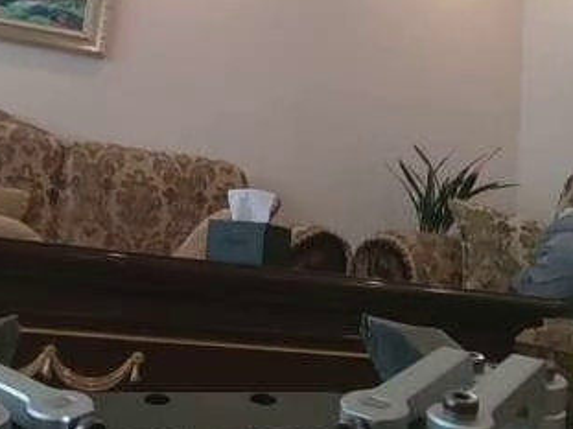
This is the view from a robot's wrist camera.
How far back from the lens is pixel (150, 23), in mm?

Roughly 3149 mm from the viewpoint.

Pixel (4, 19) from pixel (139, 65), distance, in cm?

approx 61.5 cm

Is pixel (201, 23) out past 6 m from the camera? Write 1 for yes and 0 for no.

0

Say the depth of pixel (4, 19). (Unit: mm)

Maybe 2867 mm.

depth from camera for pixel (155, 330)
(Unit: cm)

It's 91.2 cm away.

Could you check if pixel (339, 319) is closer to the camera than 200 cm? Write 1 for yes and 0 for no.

1

